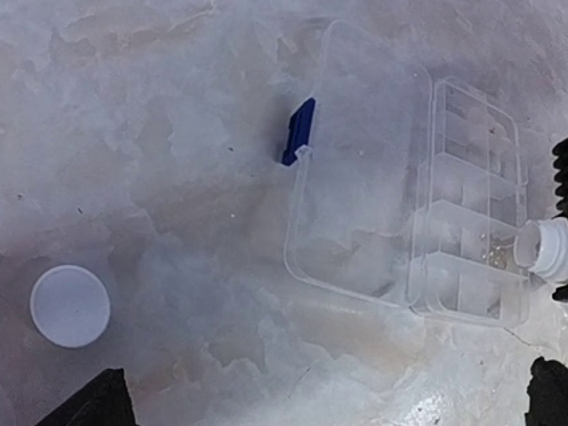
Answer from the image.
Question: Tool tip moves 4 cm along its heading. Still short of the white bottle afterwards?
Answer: yes

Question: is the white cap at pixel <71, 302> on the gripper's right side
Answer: no

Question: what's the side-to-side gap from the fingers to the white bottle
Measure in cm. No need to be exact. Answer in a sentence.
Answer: It comes to 11 cm to the right.

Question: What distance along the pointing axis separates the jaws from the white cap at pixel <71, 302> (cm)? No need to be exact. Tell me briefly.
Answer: Still 4 cm.

